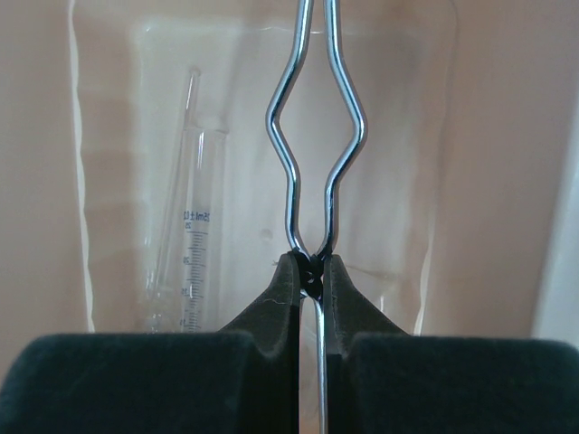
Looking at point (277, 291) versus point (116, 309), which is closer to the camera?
point (277, 291)

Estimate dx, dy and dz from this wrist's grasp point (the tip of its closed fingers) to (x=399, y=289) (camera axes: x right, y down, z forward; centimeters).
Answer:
(5.5, 2.5, 7.7)

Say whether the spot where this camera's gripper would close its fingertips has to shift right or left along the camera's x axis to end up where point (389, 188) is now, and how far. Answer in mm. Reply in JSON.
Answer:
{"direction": "right", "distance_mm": 47}

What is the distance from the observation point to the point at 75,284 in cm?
21.8

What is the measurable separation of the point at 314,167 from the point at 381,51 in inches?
2.77

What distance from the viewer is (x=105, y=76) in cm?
21.8

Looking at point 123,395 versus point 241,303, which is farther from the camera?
point 241,303

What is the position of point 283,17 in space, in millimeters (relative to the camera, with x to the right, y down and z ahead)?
(-3, -104, 207)

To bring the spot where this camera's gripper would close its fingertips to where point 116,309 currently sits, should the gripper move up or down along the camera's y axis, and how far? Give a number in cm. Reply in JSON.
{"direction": "down", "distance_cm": 3.9}

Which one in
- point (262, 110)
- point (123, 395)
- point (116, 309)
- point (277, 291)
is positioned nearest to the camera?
point (123, 395)

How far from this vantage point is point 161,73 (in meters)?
0.232

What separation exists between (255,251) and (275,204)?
0.105 ft

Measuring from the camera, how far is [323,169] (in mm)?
222

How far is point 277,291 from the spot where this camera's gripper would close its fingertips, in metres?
0.046

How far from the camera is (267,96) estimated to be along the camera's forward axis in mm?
222

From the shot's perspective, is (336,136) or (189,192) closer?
(336,136)

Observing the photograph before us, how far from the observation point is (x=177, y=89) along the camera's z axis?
232mm

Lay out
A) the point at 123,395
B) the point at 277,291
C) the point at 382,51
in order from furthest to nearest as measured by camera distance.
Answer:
the point at 382,51 > the point at 277,291 > the point at 123,395

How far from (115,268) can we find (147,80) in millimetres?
113

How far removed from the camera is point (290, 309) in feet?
0.304

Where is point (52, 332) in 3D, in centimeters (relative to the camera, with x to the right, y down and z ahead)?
(-12.0, 5.8, 20.5)

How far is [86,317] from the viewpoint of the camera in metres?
0.228

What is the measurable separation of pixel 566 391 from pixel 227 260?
0.225 m

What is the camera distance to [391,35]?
0.200 meters

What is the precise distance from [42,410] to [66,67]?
20.7 centimetres

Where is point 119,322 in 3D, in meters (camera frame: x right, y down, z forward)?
(-0.104, 0.065, 0.247)

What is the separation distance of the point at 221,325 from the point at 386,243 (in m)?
0.118
